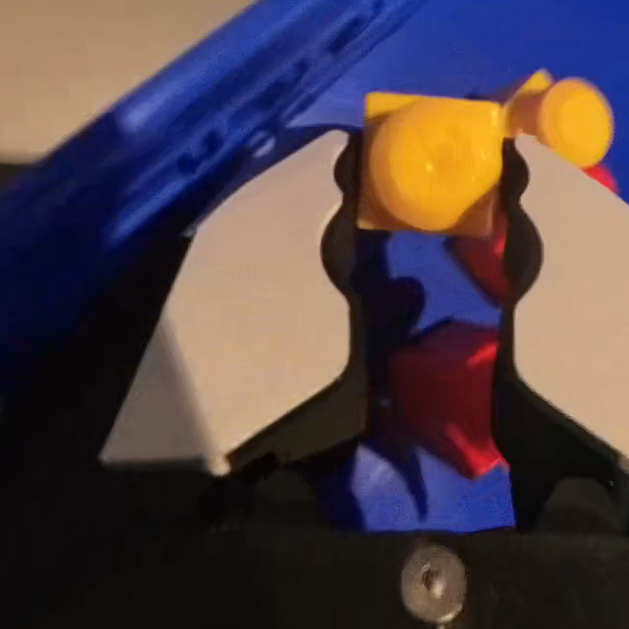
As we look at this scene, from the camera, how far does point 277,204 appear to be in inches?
3.94

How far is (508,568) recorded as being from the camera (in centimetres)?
5.4

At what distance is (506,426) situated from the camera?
0.08 m

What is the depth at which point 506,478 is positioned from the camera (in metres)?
0.22

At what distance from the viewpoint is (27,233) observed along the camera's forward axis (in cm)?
9.0

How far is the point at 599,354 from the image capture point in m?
0.07

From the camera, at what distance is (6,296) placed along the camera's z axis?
0.11 meters

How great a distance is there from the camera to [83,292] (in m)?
0.14

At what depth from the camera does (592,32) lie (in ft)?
0.70
